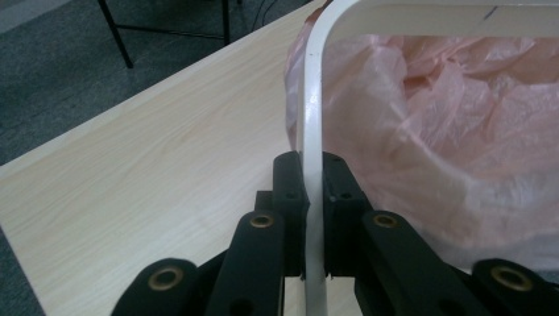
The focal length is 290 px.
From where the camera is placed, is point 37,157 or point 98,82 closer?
point 37,157

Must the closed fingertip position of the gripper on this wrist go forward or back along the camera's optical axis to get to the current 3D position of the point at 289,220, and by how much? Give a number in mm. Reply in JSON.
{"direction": "back", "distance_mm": 34}

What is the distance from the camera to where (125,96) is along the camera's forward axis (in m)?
1.164

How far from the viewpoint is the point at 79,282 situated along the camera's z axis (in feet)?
1.227

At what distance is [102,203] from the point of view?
0.408 m

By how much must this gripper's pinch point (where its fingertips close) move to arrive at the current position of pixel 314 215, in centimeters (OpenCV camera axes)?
(0.0, 1.1, -2.6)

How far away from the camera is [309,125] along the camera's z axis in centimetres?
9.4

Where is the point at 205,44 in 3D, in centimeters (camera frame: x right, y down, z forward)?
(-33.4, -51.4, 128.7)

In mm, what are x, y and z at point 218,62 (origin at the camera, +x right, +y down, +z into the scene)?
(-107, -168, 502)

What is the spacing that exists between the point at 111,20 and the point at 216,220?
99.9 centimetres

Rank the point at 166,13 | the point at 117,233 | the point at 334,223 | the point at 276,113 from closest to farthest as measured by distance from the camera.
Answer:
the point at 334,223 → the point at 117,233 → the point at 276,113 → the point at 166,13

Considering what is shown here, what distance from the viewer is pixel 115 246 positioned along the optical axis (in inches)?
15.44

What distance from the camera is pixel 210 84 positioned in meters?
0.487

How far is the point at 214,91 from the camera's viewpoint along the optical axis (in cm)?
48.3

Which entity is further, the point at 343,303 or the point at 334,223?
the point at 343,303

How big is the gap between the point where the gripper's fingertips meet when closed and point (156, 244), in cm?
35.9

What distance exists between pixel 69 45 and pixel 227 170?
1242 millimetres

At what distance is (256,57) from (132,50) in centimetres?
98.2

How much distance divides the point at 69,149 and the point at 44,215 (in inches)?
3.91

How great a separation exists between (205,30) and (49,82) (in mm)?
678

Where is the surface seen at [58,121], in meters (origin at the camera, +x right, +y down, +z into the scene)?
(-0.861, -0.140, 1.106)

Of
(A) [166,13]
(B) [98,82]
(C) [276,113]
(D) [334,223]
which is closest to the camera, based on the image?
(D) [334,223]

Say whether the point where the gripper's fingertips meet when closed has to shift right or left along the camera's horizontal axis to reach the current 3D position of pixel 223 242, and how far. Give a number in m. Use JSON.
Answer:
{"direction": "left", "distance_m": 0.090}

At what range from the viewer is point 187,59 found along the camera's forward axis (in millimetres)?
1249

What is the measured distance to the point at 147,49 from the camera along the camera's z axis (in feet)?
4.093

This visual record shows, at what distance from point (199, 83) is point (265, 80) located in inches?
4.44

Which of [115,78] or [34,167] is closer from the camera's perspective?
[34,167]
